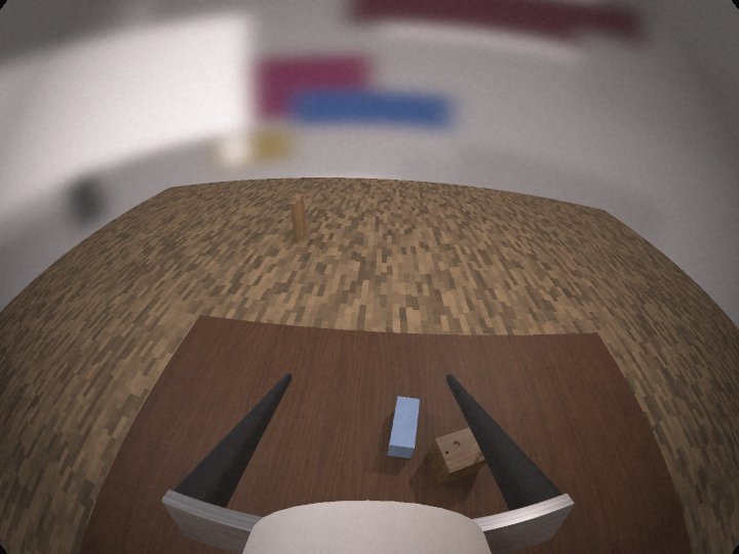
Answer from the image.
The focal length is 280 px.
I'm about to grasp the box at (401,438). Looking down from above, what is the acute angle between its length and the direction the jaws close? about 79°
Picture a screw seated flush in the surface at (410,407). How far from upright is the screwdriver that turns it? about 0°
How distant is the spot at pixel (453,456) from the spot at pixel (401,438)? about 0.082 metres
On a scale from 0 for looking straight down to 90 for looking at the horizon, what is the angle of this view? about 57°
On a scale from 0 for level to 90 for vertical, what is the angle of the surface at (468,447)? about 0°
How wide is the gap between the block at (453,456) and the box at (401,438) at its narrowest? about 0.025 metres
